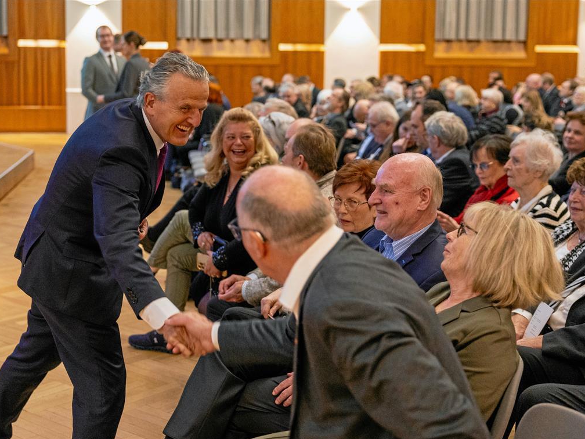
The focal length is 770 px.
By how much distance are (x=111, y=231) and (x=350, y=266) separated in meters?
0.99

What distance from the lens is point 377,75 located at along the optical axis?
640 inches

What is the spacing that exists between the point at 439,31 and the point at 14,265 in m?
12.3

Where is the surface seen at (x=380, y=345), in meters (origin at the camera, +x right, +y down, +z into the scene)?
(0.16, 0.22, 1.37)

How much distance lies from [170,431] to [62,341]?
17.9 inches

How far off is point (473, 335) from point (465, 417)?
600 mm

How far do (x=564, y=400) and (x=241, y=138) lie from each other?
2194 millimetres

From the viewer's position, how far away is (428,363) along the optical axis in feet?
4.48

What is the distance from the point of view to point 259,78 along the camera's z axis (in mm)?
13423

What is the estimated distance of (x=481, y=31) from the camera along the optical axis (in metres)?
16.1

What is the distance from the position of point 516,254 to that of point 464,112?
6.65 metres

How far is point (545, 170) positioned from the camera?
4.01 metres

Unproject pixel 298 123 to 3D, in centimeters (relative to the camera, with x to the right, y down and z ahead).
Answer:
(3, -55, 446)

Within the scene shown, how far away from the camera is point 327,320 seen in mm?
1407

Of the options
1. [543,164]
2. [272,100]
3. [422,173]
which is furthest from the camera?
[272,100]

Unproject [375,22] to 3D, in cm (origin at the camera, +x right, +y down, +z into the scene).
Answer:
(171, -406, 1602)

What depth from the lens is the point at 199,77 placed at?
2409 mm

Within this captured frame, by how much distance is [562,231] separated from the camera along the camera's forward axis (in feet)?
11.5

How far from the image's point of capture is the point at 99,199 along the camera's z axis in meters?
2.25

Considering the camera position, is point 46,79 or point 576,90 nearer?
point 576,90

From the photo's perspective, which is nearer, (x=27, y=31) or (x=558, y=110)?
(x=558, y=110)

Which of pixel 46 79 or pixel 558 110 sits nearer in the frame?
pixel 558 110

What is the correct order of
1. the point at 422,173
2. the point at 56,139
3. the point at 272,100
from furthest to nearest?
the point at 56,139 > the point at 272,100 > the point at 422,173
